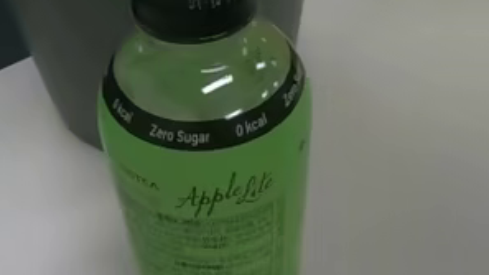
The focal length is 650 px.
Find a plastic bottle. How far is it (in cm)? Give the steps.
Pixel: (206, 177)
Edges: (102, 144), (308, 144)
Apparent size = 308 - 102 = 206 px
True size ≈ 5.8 cm
Depth = focal length · true size / apparent size = 650 · 5.8 / 206 = 18.3 cm
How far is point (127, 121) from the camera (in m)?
0.169
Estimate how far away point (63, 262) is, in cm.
34.2
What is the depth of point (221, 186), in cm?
17.3
